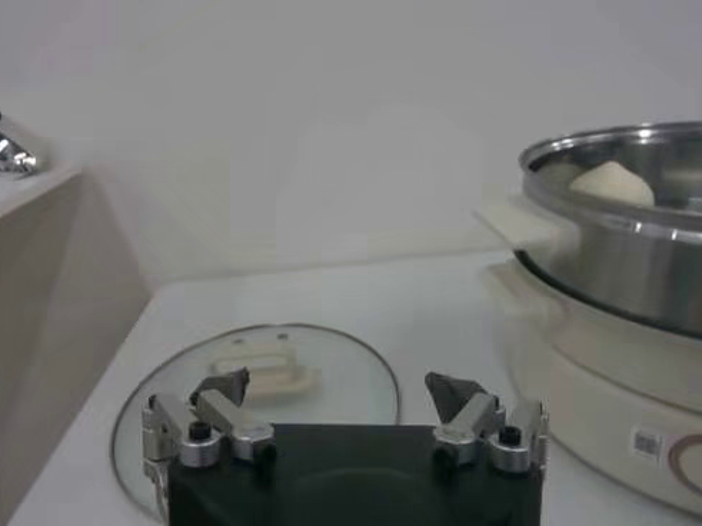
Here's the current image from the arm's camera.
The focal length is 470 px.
1. How far into the scene is the spot at (439, 310), counting from the camera in cm?
60.4
2. How much distance separates the camera from the spot at (501, 33) in cm?
62.5
3. the depth at the spot at (66, 259) in cm?
73.0
4. Quick one: depth of the spot at (105, 92) in cm?
63.1
